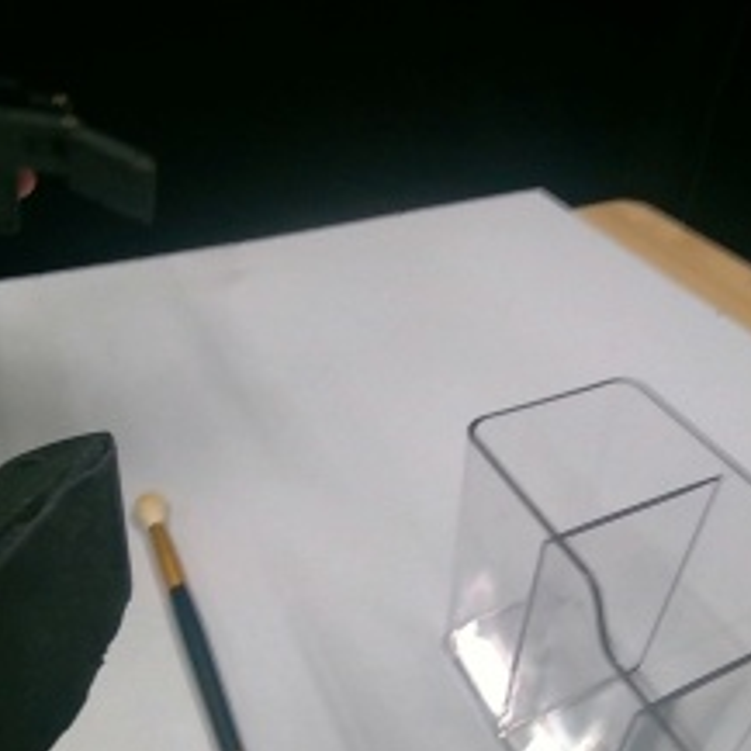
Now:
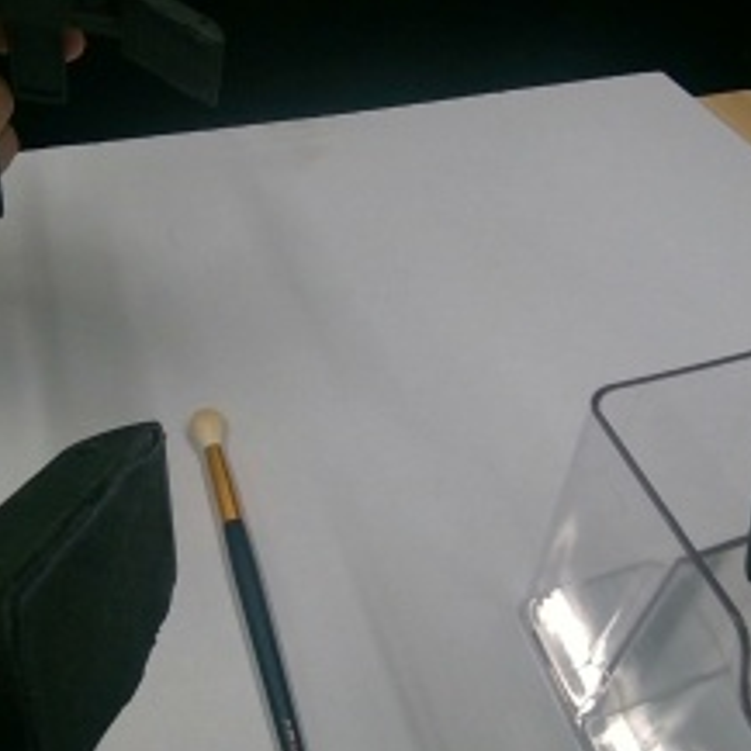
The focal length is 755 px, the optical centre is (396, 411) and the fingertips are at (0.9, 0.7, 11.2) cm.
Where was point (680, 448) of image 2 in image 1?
[552, 473]
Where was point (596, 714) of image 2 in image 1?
[516, 723]
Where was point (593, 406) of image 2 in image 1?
[470, 436]
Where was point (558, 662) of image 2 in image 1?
[481, 685]
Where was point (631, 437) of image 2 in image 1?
[509, 464]
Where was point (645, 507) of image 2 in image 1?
[518, 509]
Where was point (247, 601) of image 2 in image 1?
[194, 655]
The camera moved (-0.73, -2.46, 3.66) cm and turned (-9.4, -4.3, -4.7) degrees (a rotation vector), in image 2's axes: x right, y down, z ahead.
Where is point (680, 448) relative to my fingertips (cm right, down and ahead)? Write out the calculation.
Same point in image 1: (552, 473)
Lens distortion: small
Corrected for the turn = (552, 473) rotated by (9.4, 4.3, 4.7) degrees = (611, 364)
Disparity in y = 364 - 448 = -84 px
Pixels from centre = 364 - 411 = -47 px
Depth = (focal length * move down - pixels from centre * move ahead) / disparity = (755 * (-2.46) - (-47) * 3.66) / (-84) = (-1857.3 - (-172.02)) / (-84) = -1685.28 / (-84) = 20.1 cm
Right of the camera = (x - centre x) * depth / focal length = (680 - 396) * 20.1 / 755 = 7.6 cm
Down from the camera = (y - centre y) * depth / focal length = (448 - 411) * 20.1 / 755 = 1.0 cm
From the fingertips = (right, down, depth) - fingertips = (7.6, 1.0, 20.1) - (0.9, 0.7, 11.2) = (6.7, 0.3, 8.9) cm
Is that point where the fingertips would close? no
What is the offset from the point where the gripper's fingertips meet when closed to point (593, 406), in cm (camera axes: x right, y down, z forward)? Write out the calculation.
Same point in image 1: (470, 436)
Lens distortion: small
Corrected for the turn = (470, 436) rotated by (9.4, 4.3, 4.7) degrees = (531, 320)
Disparity in y = 320 - 406 = -86 px
Pixels from centre = 320 - 411 = -91 px
Depth = (focal length * move down - pixels from centre * move ahead) / disparity = (755 * (-2.46) - (-91) * 3.66) / (-86) = (-1857.3 - (-333.06)) / (-86) = -1524.24 / (-86) = 17.7 cm
Right of the camera = (x - centre x) * depth / focal length = (593 - 396) * 17.7 / 755 = 4.6 cm
Down from the camera = (y - centre y) * depth / focal length = (406 - 411) * 17.7 / 755 = -0.1 cm
From the fingertips = (right, down, depth) - fingertips = (4.6, -0.1, 17.7) - (0.9, 0.7, 11.2) = (3.7, -0.8, 6.5) cm
Is that point where the fingertips would close? no
